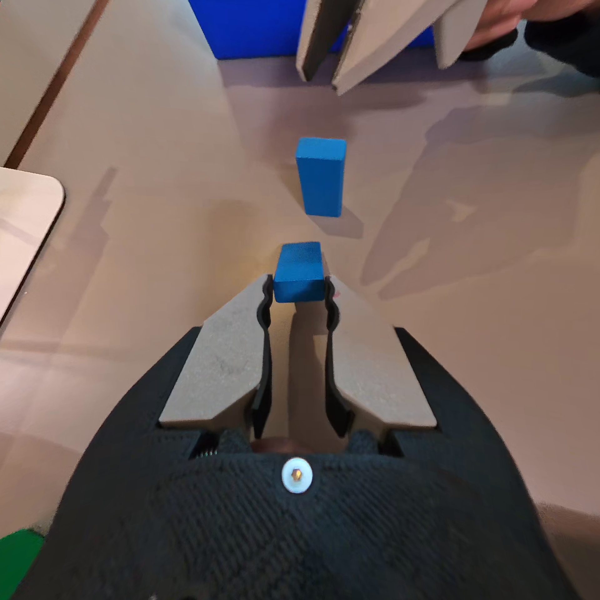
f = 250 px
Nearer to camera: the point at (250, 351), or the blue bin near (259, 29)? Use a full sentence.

Weighing the point at (250, 351) against the blue bin near (259, 29) for camera distance, the nearer is the point at (250, 351).

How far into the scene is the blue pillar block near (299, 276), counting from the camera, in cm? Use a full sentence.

The estimated depth of the blue pillar block near (299, 276) from the camera is 14.2 cm.

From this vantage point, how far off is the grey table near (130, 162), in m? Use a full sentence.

Along the camera's viewing axis, the grey table near (130, 162) is 0.246 m out.

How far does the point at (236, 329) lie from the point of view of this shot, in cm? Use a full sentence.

The point at (236, 329) appears at a camera distance of 9.2 cm.

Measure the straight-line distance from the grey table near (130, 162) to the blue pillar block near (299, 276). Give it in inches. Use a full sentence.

The estimated distance from the blue pillar block near (299, 276) to the grey table near (130, 162) is 9.1 in.

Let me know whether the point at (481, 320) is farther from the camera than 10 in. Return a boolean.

false

